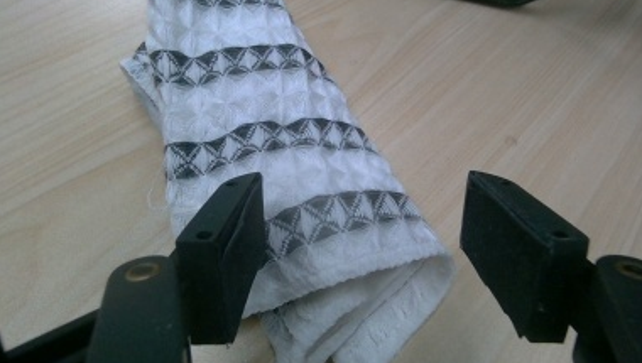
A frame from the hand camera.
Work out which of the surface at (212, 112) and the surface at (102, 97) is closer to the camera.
surface at (212, 112)
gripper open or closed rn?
Open, jaws apart
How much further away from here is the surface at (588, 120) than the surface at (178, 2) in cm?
4.4
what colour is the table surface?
It's a light beige wood colour.
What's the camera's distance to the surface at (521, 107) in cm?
18.2
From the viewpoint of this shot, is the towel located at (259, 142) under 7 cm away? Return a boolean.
False
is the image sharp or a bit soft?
It's a bit soft and grainy, but the main things are still easy to make out.
